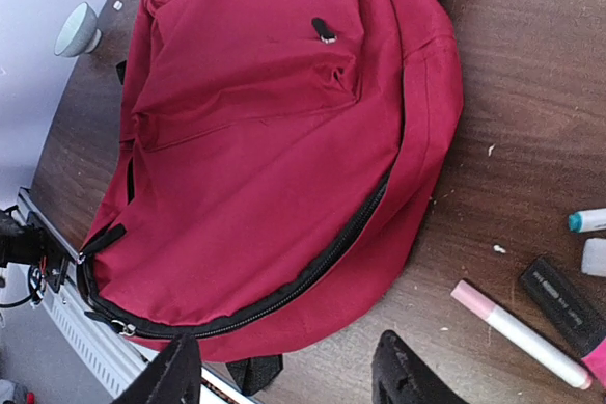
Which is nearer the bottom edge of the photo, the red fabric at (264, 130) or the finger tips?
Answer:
the finger tips
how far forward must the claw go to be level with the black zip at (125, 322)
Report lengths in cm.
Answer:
7.0
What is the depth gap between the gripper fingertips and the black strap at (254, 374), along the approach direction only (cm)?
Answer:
9.9
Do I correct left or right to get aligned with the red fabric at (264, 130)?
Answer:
left
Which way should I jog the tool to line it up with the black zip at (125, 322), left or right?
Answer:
left
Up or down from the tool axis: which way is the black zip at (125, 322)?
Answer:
down
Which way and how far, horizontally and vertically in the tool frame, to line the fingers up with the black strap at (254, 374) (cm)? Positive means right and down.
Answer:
-2.2, 17.3
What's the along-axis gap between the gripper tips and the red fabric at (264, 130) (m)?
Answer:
0.190
